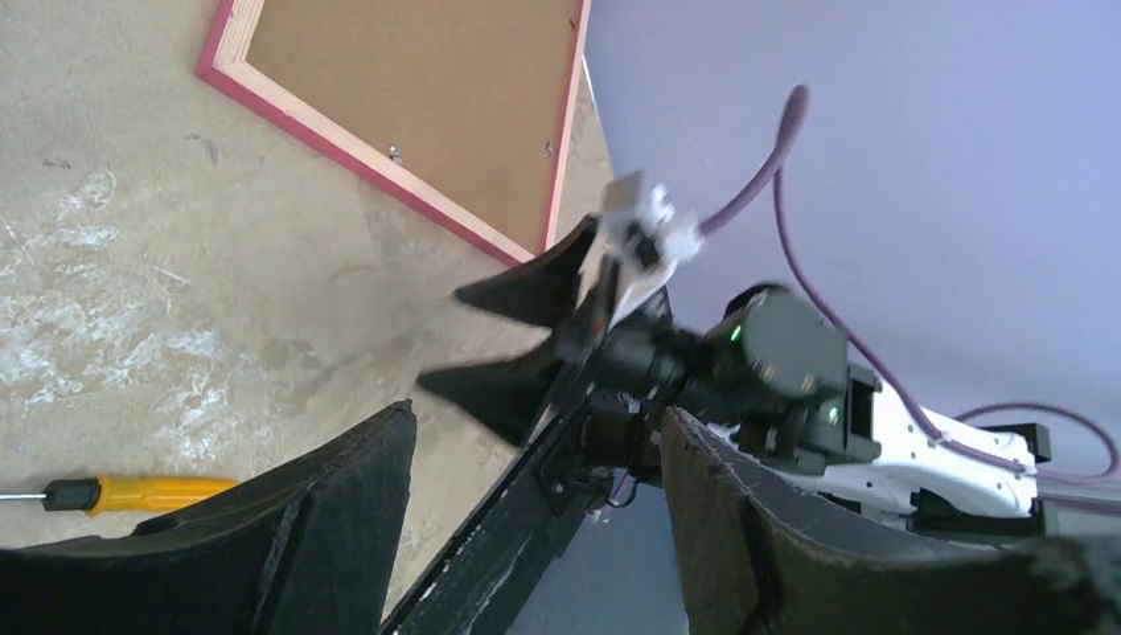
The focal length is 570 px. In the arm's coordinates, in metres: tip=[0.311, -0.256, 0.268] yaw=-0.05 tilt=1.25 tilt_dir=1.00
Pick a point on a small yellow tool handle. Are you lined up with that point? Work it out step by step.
Small yellow tool handle: at (130, 495)
Spot straight below the gripper: (135, 402)
Error right in the image ≈ -0.004 m
Error up in the image ≈ -0.043 m
Image right, in the arm's axes = (cos(yaw), sin(yaw)) = (cos(-0.05), sin(-0.05)) = (0.999, -0.050)
Image up, in the arm's axes = (-sin(yaw), cos(yaw)) = (0.050, 0.999)
Move = error right × image right + error up × image up = -0.004 × (0.999, -0.050) + (-0.043) × (0.050, 0.999) = (-0.006, -0.043) m
Target = tip + move = (0.311, -0.256) + (-0.006, -0.043) = (0.305, -0.299) m
Distance to move = √((-0.006)² + (-0.043)²) = 0.043 m
Lined up (within 0.02 m)? 0.043 ≥ 0.02, so no
